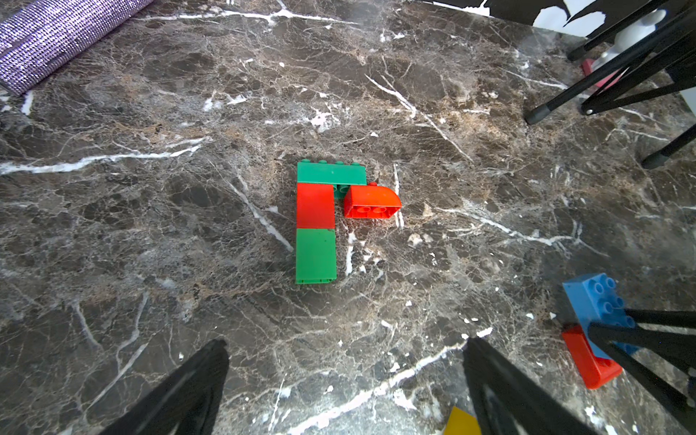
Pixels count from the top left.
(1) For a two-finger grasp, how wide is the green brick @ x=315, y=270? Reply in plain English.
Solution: Edge to edge, the green brick @ x=315, y=270 spans 1.2 in.
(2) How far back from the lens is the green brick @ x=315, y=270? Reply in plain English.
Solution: The photo places the green brick @ x=315, y=270 at a depth of 7.4 in.
